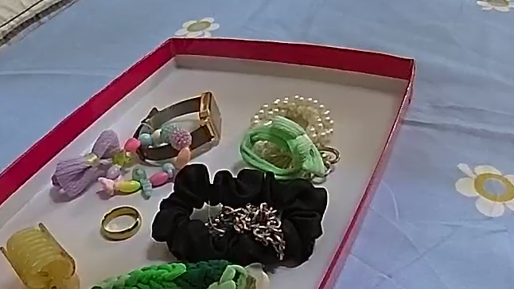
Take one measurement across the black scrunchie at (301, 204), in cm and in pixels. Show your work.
True size ≈ 8.4 cm
Edges: (159, 209), (321, 226)
Size in the image = √((321 - 159)² + (226 - 209)²) = 163 px
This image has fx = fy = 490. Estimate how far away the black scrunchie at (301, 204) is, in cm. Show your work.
Depth = focal length × true size / size in the image = 490 × 8.4 / 163 = 25.3 cm
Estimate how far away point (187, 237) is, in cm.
23.8
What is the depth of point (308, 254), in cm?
22.9
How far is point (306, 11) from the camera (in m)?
0.457
